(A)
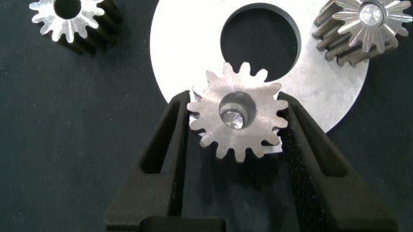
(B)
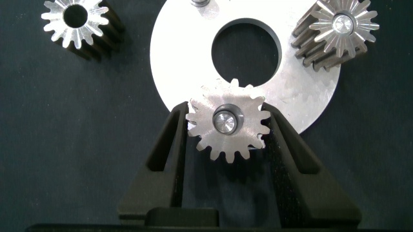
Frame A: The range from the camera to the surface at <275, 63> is 15.9cm.
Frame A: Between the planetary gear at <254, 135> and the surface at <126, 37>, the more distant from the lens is the surface at <126, 37>.
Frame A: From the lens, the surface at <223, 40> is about 16.0cm away.
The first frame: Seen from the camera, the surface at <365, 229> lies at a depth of 6.3cm.
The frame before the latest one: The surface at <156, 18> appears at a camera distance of 15.4cm.
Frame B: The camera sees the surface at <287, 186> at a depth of 8.0cm.
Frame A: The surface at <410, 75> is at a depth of 16.1cm.
